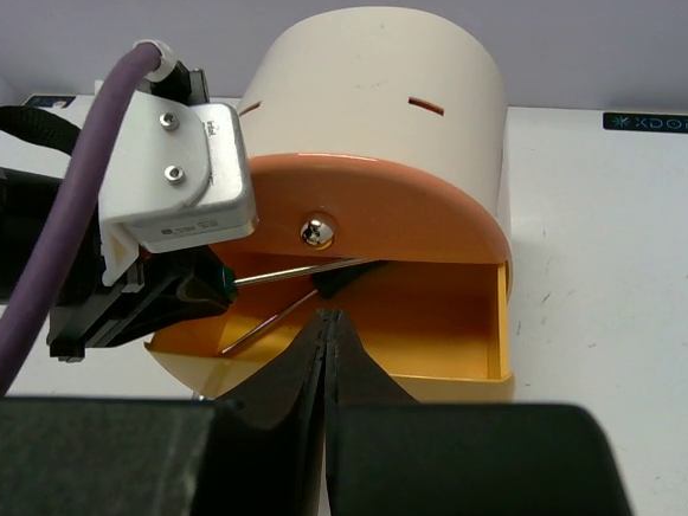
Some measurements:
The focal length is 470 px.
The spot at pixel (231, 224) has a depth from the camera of 15.4 centimeters.
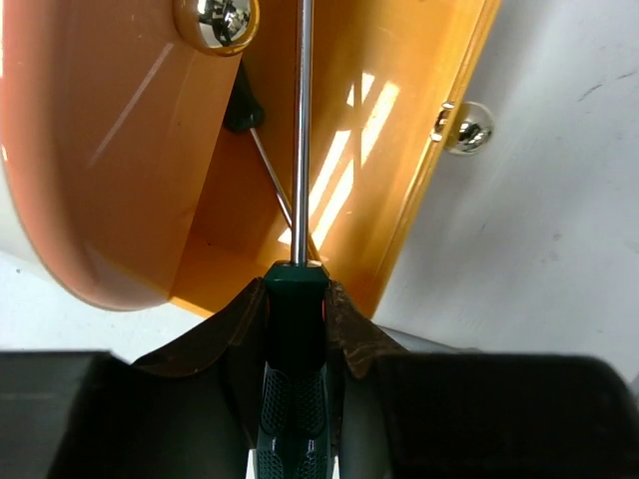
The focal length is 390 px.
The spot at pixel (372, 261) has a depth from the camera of 21.6 centimeters.
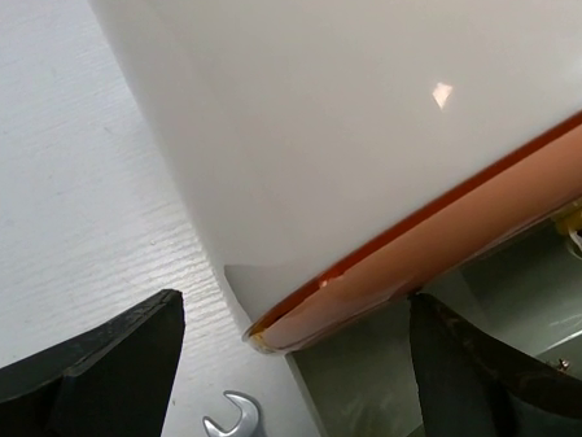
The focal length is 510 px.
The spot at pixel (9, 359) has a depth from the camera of 28.4 centimeters.
